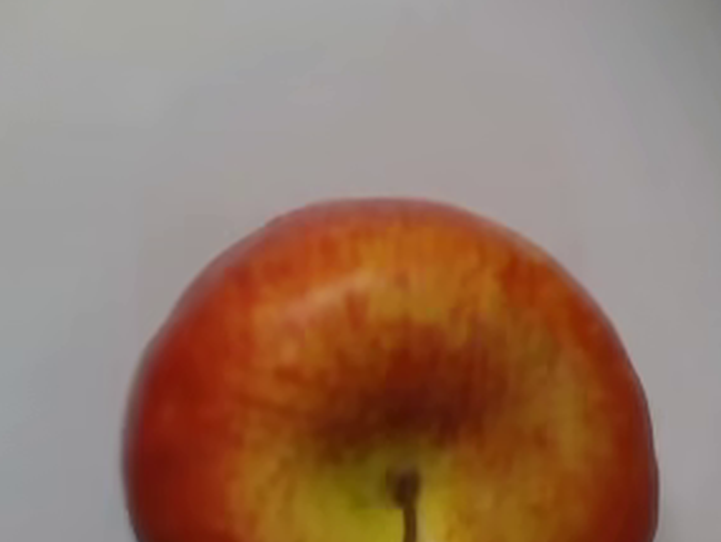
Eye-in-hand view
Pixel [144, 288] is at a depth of 276 mm.
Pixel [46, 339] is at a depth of 276 mm.
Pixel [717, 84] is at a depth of 276 mm.
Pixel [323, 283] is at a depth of 210 mm.
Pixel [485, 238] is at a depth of 220 mm.
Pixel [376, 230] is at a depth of 217 mm.
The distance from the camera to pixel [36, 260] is 275 mm.
